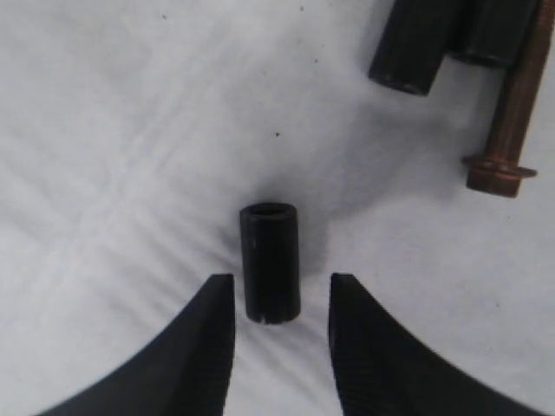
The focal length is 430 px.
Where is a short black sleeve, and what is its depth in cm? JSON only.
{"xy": [270, 261], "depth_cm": 12.5}
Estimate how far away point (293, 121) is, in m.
0.130
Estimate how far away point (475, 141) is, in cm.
13.5
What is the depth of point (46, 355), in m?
0.144
